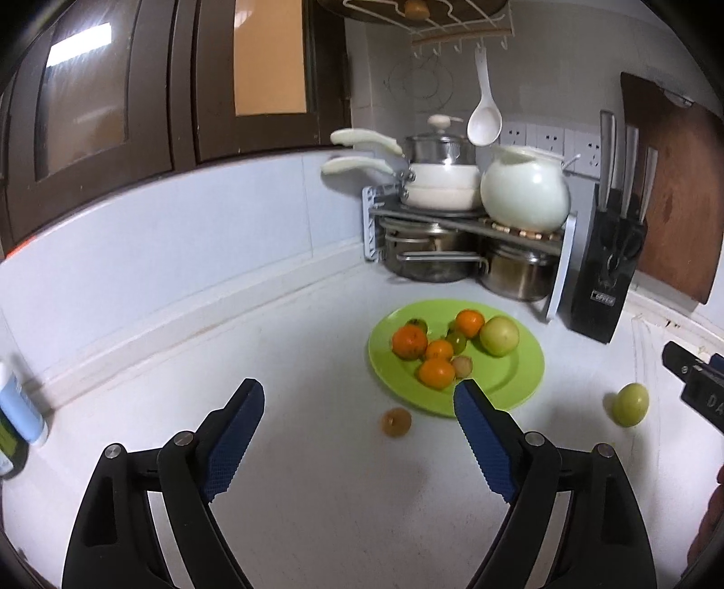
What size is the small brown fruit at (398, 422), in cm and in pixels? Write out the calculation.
Physical size ≈ 2.8 cm
Endpoints: (380, 422), (412, 422)
Apparent size = 412 - 380 = 32 px
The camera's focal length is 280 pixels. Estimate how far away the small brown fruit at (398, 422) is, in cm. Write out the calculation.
Depth = focal length × physical size / apparent size = 280 × 2.8 / 32 = 24.5 cm
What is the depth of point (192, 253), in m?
0.369
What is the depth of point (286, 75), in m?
0.413
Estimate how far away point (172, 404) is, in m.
0.269
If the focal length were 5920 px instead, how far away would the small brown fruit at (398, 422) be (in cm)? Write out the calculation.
Depth = focal length × physical size / apparent size = 5920 × 2.8 / 32 = 518.0 cm
